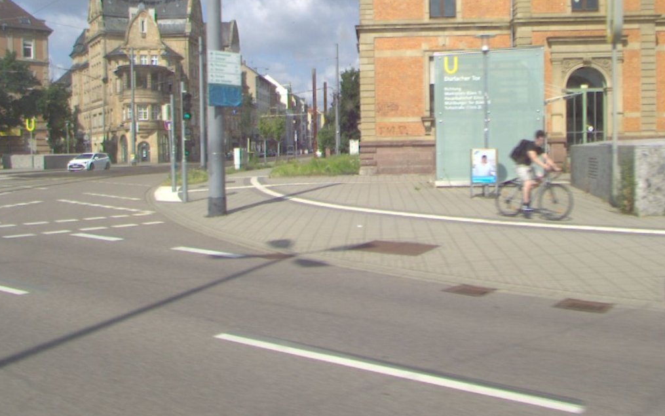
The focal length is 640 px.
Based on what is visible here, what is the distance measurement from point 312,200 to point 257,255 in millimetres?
7548

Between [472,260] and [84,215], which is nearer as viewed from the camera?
[472,260]

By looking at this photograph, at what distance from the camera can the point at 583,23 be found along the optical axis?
27377mm

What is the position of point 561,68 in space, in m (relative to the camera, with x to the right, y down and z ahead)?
(10.07, -5.88, 27.58)

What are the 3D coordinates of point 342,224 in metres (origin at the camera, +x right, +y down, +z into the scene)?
(0.21, 0.30, 13.02)

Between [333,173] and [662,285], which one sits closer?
[662,285]

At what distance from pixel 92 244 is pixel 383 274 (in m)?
5.38

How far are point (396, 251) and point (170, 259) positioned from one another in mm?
3391

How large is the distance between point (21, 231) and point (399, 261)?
7782 mm

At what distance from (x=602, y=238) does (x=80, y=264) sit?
7.96 m

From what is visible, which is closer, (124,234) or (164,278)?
(164,278)

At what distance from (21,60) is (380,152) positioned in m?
62.2

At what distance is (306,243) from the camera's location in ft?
36.2

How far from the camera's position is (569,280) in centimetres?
782

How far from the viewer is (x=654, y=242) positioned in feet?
32.1

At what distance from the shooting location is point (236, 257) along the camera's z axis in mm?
9922

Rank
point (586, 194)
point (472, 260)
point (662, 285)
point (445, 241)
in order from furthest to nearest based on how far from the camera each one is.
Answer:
point (586, 194)
point (445, 241)
point (472, 260)
point (662, 285)

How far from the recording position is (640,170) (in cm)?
1224

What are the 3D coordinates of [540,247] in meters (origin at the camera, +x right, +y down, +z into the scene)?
(3.19, 0.58, 9.83)

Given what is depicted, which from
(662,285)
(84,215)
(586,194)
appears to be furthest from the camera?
(586,194)

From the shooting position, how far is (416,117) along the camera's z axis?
2903cm

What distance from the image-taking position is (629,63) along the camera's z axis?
90.0 feet

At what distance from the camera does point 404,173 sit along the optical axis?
29127 mm
